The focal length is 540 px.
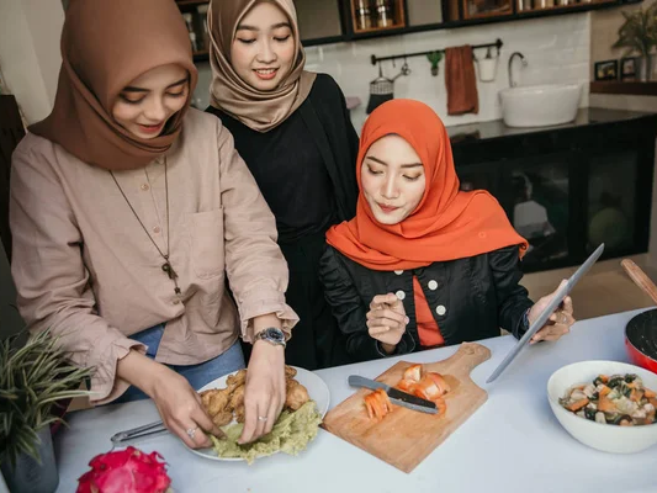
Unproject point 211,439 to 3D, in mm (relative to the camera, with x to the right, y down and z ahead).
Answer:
(-205, 338, 946)

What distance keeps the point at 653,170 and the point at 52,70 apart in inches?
138

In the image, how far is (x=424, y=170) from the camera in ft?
4.56

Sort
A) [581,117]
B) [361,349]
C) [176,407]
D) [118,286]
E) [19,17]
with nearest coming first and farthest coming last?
[176,407], [118,286], [361,349], [19,17], [581,117]

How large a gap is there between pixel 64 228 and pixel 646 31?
146 inches

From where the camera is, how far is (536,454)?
85 cm

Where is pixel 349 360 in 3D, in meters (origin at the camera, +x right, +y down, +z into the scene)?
(0.07, 0.36, 1.72)

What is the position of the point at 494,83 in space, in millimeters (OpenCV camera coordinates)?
(1155, -1134, 3734)

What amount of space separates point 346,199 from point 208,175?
57 cm

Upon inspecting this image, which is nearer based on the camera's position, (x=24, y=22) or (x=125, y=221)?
(x=125, y=221)

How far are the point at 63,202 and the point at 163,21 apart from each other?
16.3 inches

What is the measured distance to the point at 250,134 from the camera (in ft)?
5.39

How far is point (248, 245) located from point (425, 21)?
2.90 m

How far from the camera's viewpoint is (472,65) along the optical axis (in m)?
3.61

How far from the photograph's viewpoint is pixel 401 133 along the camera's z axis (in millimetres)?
1366

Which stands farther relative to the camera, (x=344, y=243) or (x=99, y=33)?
(x=344, y=243)

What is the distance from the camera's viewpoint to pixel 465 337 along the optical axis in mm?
1511

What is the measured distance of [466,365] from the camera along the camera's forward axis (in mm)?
1106

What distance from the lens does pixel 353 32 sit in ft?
11.1

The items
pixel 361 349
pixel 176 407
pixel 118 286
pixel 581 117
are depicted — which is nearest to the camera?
pixel 176 407

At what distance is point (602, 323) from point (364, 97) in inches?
109

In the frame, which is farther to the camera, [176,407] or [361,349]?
[361,349]

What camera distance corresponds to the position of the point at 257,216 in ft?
4.11
